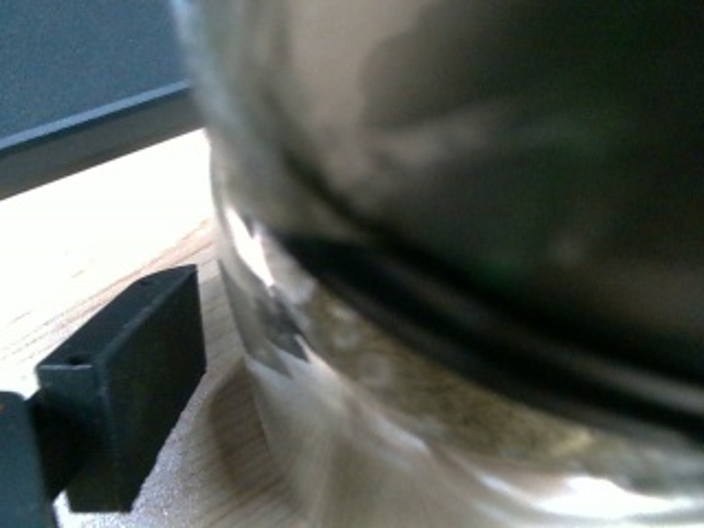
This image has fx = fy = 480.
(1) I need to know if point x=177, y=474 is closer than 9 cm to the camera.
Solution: No
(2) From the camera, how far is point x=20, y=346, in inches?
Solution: I'd estimate 4.8 in.
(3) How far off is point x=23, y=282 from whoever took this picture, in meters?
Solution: It's 0.129 m away.
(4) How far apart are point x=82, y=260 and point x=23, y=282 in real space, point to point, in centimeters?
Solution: Close to 1.6 cm.
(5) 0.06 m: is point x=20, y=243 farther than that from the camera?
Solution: Yes
